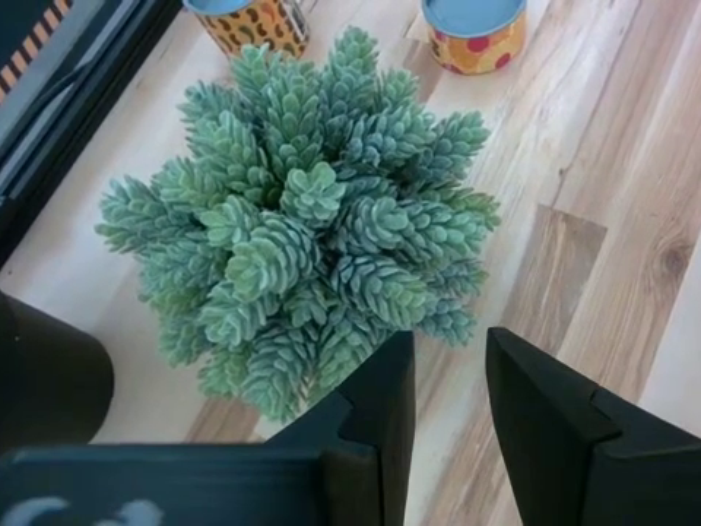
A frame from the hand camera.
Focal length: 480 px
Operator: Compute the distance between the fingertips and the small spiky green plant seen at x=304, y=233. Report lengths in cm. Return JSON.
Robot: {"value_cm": 6.4}
